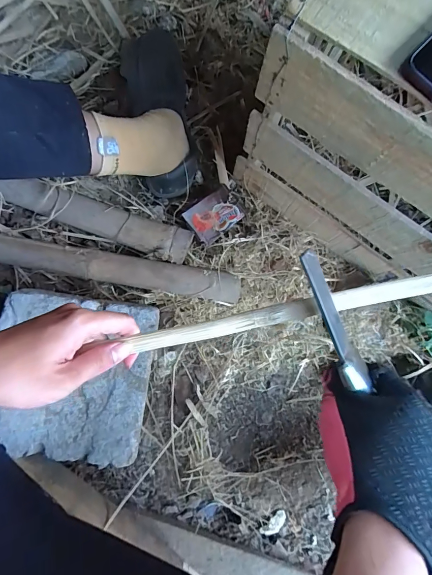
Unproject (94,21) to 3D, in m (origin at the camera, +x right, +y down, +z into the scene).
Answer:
(-0.225, -0.491, 0.570)

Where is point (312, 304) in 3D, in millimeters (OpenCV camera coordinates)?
(87, 12, 319)

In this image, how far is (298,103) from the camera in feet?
0.992

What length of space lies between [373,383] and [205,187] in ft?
1.370

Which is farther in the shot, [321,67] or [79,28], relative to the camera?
[79,28]

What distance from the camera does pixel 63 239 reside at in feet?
1.798

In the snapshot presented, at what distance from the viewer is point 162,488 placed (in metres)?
0.545

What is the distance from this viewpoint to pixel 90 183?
57.5 cm

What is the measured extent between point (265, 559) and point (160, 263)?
17.32 inches

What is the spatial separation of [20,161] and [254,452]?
51.9 cm

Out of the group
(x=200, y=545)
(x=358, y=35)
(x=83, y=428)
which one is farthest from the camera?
(x=200, y=545)

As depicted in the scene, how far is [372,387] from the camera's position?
0.976 ft

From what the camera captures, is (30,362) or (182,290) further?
(182,290)

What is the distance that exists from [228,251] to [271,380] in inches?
8.28

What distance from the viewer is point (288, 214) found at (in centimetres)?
55.9

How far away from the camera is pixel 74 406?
44.2cm

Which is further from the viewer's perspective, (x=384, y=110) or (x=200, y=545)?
(x=200, y=545)

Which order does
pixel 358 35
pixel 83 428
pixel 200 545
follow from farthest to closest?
pixel 200 545
pixel 83 428
pixel 358 35

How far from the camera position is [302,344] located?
0.558 metres

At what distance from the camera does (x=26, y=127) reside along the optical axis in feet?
1.177

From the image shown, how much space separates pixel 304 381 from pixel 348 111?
410 millimetres

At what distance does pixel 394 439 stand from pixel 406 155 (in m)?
0.218

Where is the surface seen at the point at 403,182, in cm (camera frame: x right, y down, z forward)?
(17.1, -9.8, 30.9)
